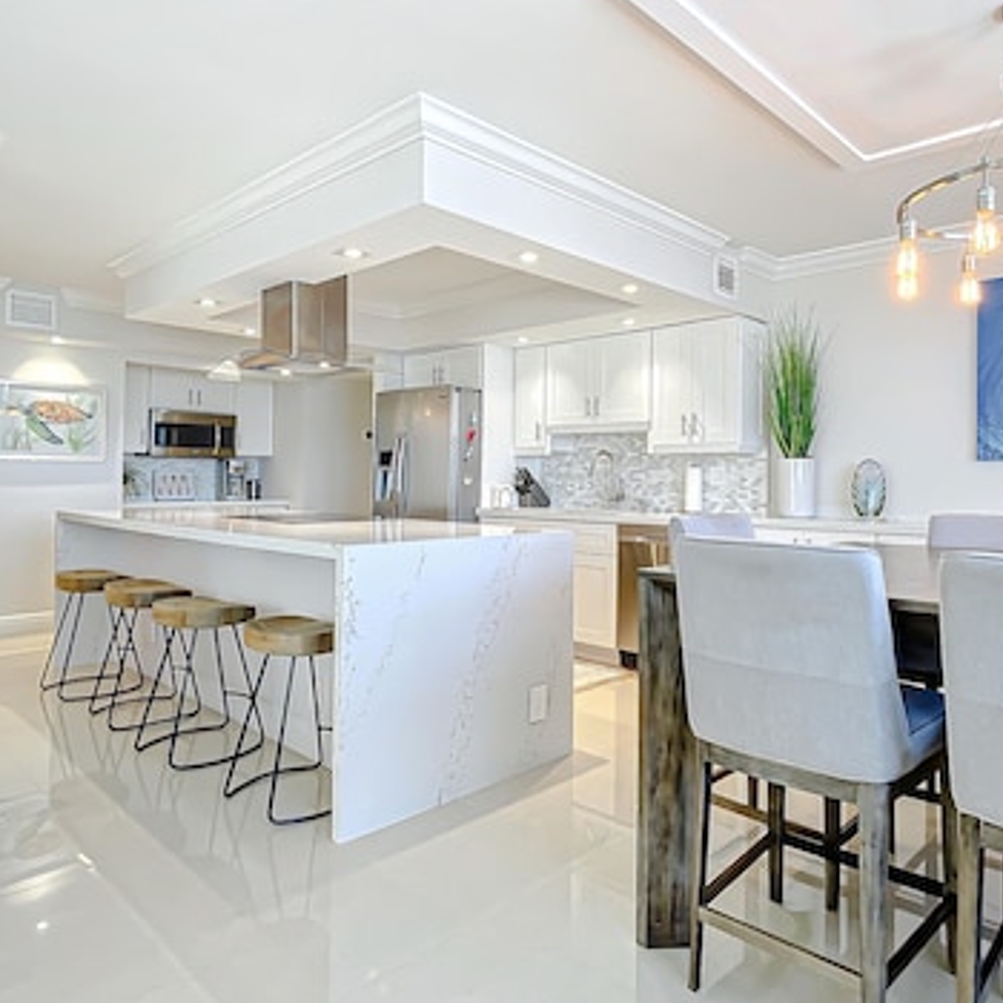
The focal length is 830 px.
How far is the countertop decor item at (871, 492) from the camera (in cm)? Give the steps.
Opposite edges: (868, 457), (868, 519)
Physical size: about 35.5 cm
Size in pixels = 519 - 457 = 62 px
Depth = focal length * physical size / size in pixels = 830 * 35.5 / 62 = 475.2 cm
